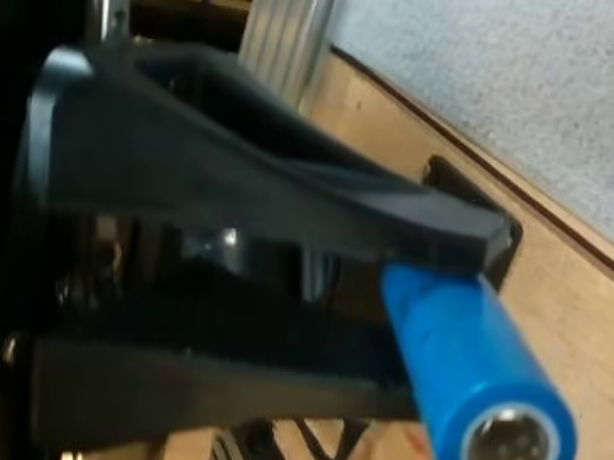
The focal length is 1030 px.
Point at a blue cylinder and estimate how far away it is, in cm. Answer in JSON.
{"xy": [496, 416], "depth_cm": 12.9}
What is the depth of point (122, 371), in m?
0.175
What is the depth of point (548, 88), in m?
0.451
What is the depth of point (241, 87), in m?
0.201
